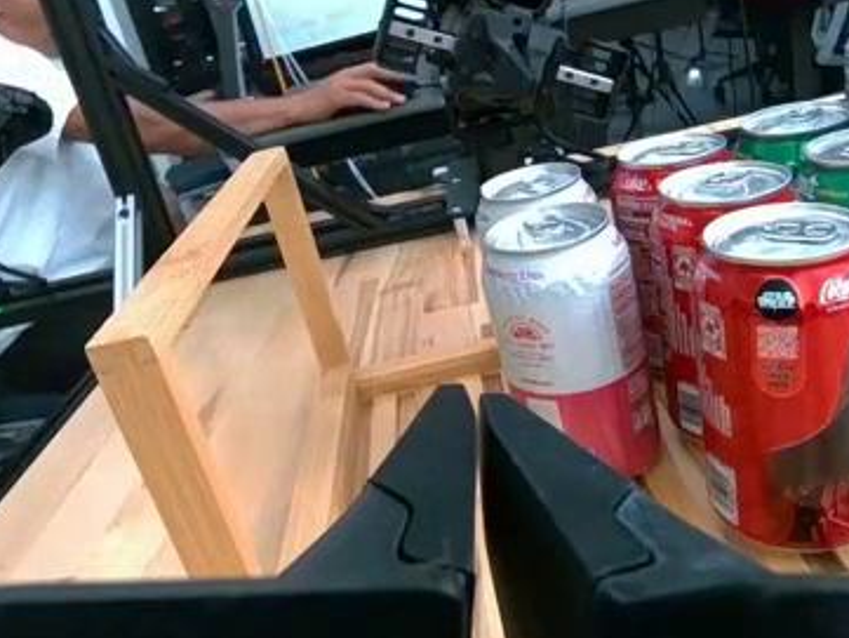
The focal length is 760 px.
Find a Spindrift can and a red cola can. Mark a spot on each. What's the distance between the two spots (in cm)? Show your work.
Spindrift can: pixel (558, 278), depth ≈ 30.5 cm
Red cola can: pixel (704, 191), depth ≈ 31.9 cm
Gap in the image plane ≈ 7.4 cm
Depth gap = 31.9 - 30.5 = 1.4 cm
Straight-line distance = √(gap in the image plane² + depth gap²) = √(7.4² + 1.4²) = 7.5 cm
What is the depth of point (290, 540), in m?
0.35
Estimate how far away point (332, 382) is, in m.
0.47
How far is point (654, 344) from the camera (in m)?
0.37
